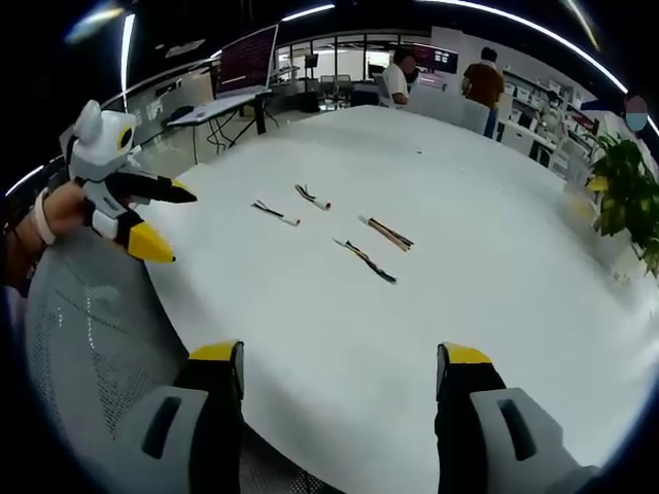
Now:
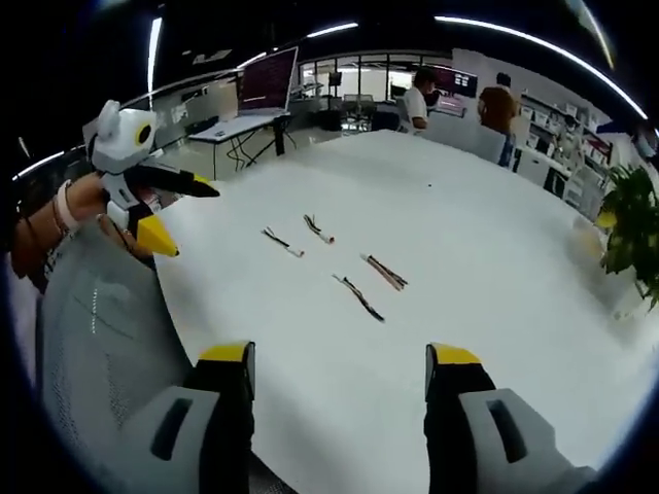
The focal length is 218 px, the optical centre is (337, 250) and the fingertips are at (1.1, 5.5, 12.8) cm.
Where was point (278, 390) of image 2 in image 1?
[275, 379]
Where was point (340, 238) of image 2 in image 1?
[336, 202]
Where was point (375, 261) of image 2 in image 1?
[378, 224]
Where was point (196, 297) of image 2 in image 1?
[186, 281]
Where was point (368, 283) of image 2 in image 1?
[372, 245]
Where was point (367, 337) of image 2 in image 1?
[376, 301]
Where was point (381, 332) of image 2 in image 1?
[392, 295]
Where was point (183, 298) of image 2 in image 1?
[174, 284]
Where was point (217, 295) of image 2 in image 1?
[209, 275]
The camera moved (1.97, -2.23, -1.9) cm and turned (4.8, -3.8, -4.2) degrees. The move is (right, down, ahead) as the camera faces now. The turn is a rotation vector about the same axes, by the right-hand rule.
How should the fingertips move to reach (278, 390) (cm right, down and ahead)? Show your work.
In image 1: (275, 379)
Lens distortion: too large to triangulate
Depth ≈ 17.4 cm
Right of the camera ≈ -5.7 cm
Down from the camera ≈ 13.6 cm
Offset = (right, down, depth) − fingertips = (-5.7, 13.6, 17.4) − (1.1, 5.5, 12.8) = (-6.8, 8.1, 4.6) cm
Between the fingers? no
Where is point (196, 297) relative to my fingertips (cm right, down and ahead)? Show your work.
In image 1: (186, 281)
Lens distortion: too large to triangulate
Depth ≈ 25.2 cm
Right of the camera ≈ -19.7 cm
Down from the camera ≈ 6.6 cm
Offset = (right, down, depth) − fingertips = (-19.7, 6.6, 25.2) − (1.1, 5.5, 12.8) = (-20.8, 1.1, 12.4) cm
Between the fingers? no
